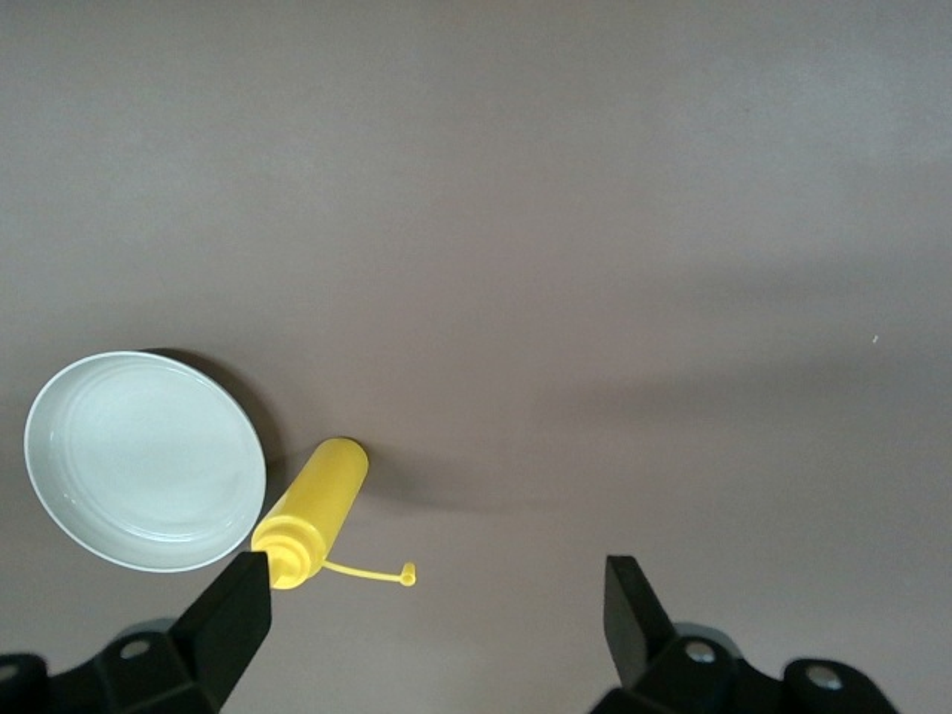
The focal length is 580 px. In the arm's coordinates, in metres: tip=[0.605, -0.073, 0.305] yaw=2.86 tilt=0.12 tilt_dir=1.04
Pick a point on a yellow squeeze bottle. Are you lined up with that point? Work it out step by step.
Yellow squeeze bottle: at (299, 528)
Spot straight below the gripper: (473, 347)
Offset right in the picture ≈ -0.105 m
Offset up in the picture ≈ -0.086 m
Picture right, in the arm's axes = (cos(yaw), sin(yaw)) = (cos(2.86), sin(2.86)) = (-0.961, 0.278)
Picture up, in the arm's axes = (-sin(yaw), cos(yaw)) = (-0.278, -0.961)
Move = offset right * picture right + offset up * picture up = -0.105 * (-0.961, 0.278) + (-0.086) * (-0.278, -0.961) = (0.125, 0.053) m
New position = tip + move = (0.605, -0.073) + (0.125, 0.053) = (0.730, -0.020) m
Distance to move = sqrt(0.125^2 + 0.053^2) = 0.136 m
Lined up (within 0.02 m)? 0.136 >= 0.02, so no
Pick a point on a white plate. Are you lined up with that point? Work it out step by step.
White plate: at (146, 460)
Spot straight below the gripper: (473, 347)
Offset right in the picture ≈ -0.281 m
Offset up in the picture ≈ -0.096 m
Picture right, in the arm's axes = (cos(yaw), sin(yaw)) = (cos(2.86), sin(2.86)) = (-0.961, 0.278)
Picture up, in the arm's axes = (-sin(yaw), cos(yaw)) = (-0.278, -0.961)
Move = offset right * picture right + offset up * picture up = -0.281 * (-0.961, 0.278) + (-0.096) * (-0.278, -0.961) = (0.297, 0.014) m
New position = tip + move = (0.605, -0.073) + (0.297, 0.014) = (0.902, -0.059) m
Distance to move = sqrt(0.297^2 + 0.014^2) = 0.297 m
Lined up (within 0.02 m)? 0.297 >= 0.02, so no
